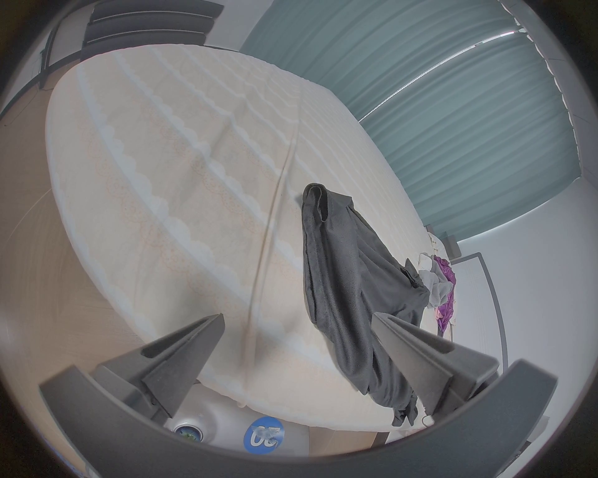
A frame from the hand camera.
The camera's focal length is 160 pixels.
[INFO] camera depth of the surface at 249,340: 124 millimeters
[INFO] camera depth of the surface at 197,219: 129 millimeters
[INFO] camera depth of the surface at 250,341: 124 millimeters
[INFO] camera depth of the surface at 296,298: 168 millimeters
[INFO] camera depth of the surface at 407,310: 326 millimeters
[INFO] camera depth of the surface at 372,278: 264 millimeters
